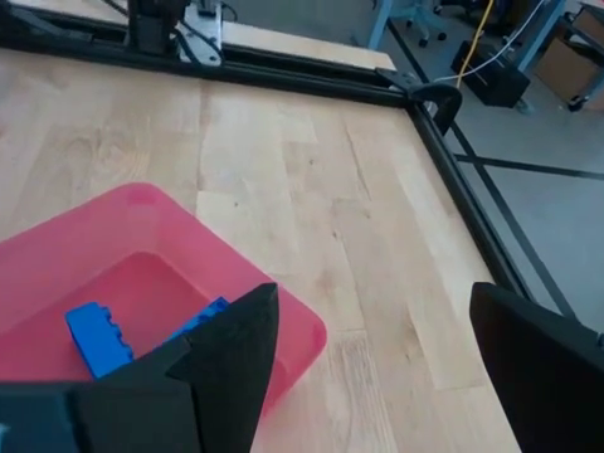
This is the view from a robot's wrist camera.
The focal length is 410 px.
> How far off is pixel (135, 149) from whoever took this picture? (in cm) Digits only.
42.4
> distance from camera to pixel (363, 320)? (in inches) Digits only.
13.6
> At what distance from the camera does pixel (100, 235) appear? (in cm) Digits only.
30.1
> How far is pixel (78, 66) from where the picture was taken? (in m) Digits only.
0.496
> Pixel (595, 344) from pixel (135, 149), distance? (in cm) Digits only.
43.1
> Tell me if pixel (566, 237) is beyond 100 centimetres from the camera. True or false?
true
